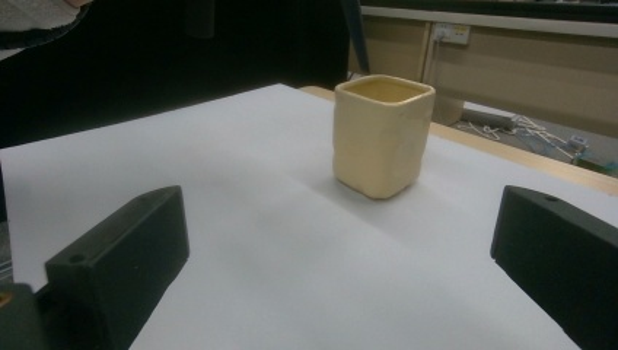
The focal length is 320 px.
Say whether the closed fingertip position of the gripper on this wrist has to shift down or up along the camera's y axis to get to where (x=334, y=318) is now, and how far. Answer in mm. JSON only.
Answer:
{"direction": "down", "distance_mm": 96}

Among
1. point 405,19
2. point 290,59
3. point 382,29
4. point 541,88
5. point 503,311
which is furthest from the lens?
point 382,29

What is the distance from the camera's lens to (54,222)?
0.316 m

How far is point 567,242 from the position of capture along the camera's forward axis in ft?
0.235

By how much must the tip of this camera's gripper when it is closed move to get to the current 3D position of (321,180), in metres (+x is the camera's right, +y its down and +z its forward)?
(0.006, 0.000, 0.265)

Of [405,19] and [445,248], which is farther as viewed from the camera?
[405,19]

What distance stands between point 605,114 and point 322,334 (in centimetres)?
158.3

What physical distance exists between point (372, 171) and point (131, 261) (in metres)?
0.276

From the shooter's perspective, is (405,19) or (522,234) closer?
(522,234)

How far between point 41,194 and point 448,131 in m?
0.579

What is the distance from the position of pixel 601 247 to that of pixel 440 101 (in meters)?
1.998

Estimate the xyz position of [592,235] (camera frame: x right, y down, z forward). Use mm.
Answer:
(60, 13, 67)

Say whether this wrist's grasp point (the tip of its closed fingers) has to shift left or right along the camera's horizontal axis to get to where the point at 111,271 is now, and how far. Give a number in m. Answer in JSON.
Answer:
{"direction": "left", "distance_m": 0.046}

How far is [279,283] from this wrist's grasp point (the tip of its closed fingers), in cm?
16.3

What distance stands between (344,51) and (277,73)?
413 millimetres

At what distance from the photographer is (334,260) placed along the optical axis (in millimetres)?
271

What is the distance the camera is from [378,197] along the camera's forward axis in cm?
33.6

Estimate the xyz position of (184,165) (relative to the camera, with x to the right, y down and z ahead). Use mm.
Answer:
(-161, -12, 410)

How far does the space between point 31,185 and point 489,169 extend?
1.818 feet

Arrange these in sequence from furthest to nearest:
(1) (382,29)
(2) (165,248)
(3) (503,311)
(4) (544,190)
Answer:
(1) (382,29) > (4) (544,190) > (3) (503,311) > (2) (165,248)

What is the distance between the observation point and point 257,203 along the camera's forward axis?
33.9 centimetres

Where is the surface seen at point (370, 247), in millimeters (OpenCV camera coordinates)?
(56, 65, 284)

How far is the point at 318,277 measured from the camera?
25.5 cm

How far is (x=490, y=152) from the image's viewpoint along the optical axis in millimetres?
480

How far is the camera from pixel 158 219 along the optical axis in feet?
0.245

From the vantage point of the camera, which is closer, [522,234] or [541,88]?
[522,234]

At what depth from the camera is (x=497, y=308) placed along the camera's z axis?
0.755 ft
